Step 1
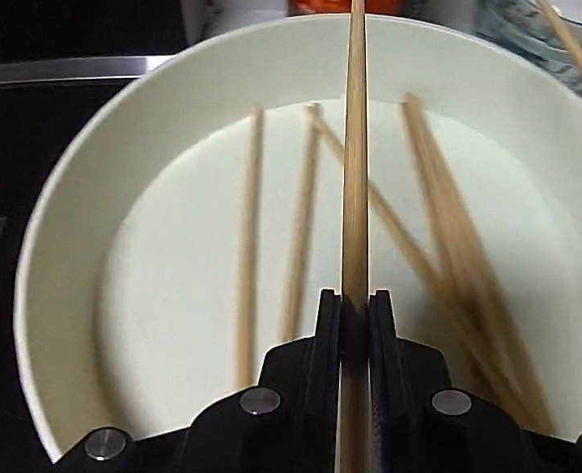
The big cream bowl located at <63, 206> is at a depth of 204mm.
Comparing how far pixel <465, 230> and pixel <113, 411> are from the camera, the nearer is pixel <113, 411>.
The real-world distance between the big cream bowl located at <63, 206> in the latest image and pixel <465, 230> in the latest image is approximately 193mm.
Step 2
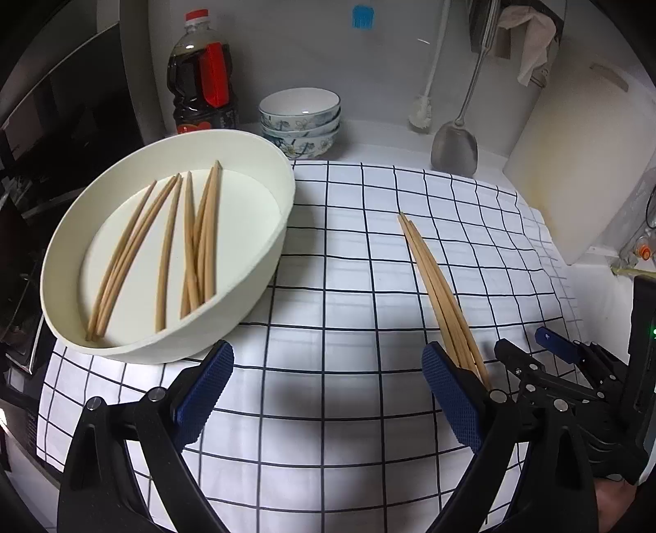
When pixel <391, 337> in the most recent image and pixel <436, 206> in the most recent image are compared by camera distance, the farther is pixel <436, 206> in the most recent image.
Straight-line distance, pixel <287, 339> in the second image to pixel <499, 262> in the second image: 274mm.
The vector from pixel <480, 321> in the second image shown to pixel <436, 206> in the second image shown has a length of 168mm.
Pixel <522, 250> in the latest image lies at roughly 290mm from the camera.
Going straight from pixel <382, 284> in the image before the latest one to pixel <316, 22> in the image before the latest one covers 142mm.
